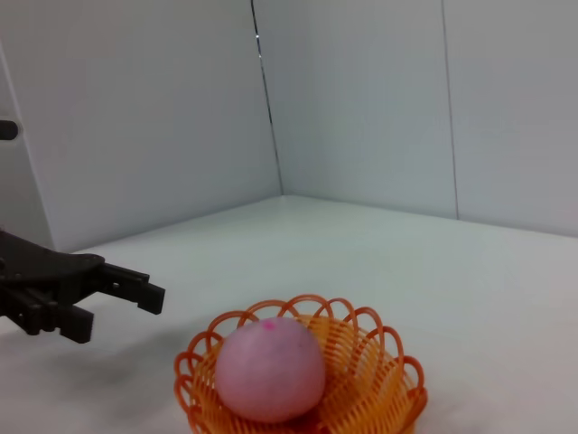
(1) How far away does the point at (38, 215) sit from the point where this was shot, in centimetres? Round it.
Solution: ~80 centimetres.
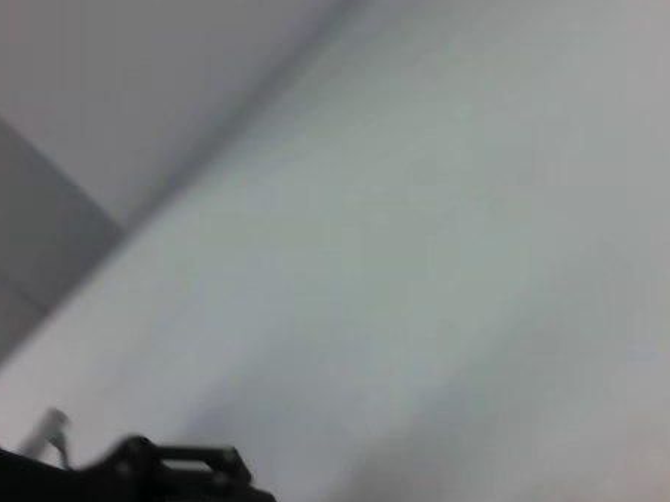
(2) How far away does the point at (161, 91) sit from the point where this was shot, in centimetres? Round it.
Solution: ~74 centimetres.
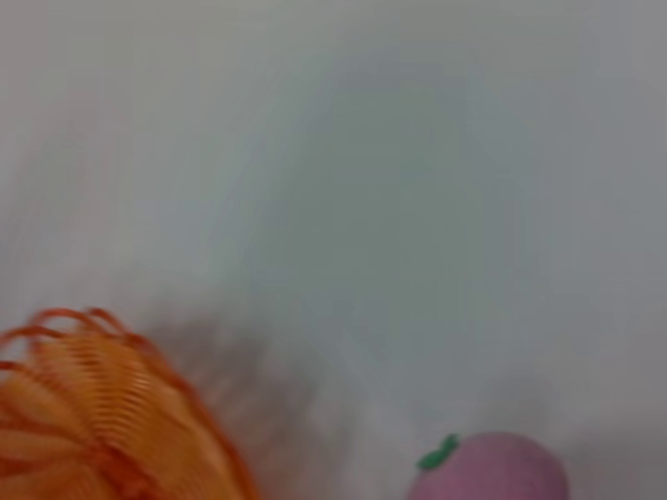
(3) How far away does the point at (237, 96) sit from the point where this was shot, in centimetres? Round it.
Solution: ~34 centimetres.
